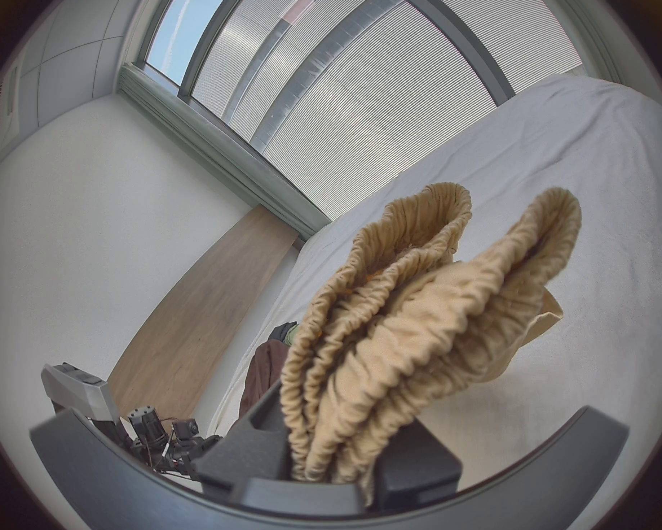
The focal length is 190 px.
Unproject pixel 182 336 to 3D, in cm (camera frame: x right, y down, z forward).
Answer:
(-67.6, 32.9, 68.2)

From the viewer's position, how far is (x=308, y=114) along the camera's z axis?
94.4cm

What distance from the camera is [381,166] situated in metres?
1.06

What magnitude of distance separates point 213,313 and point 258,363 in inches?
18.95

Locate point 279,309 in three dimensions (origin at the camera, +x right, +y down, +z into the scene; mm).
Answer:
(-247, 215, 866)

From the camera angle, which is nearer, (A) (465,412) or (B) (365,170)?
(A) (465,412)

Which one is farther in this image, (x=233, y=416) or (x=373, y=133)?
(x=373, y=133)

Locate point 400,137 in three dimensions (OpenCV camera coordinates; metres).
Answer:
(0.402, -0.732, 0.918)

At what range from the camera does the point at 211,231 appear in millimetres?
1062

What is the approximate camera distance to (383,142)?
96.2 cm

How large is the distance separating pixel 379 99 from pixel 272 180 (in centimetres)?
83.0

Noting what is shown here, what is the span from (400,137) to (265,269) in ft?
3.72

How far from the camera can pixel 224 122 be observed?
1.07 meters

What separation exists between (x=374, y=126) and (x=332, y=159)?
0.33 meters

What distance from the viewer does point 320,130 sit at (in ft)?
3.27

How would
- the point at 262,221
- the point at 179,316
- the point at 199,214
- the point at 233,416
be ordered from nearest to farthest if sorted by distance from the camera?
the point at 233,416 → the point at 179,316 → the point at 199,214 → the point at 262,221

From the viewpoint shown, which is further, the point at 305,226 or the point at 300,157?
the point at 305,226

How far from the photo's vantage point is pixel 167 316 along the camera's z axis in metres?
0.68

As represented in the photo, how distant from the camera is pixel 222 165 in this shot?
111.3cm

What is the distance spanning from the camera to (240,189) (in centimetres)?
124.8

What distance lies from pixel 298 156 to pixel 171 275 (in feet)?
3.48

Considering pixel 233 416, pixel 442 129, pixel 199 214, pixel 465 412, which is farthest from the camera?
pixel 199 214

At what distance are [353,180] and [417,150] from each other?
44.4cm
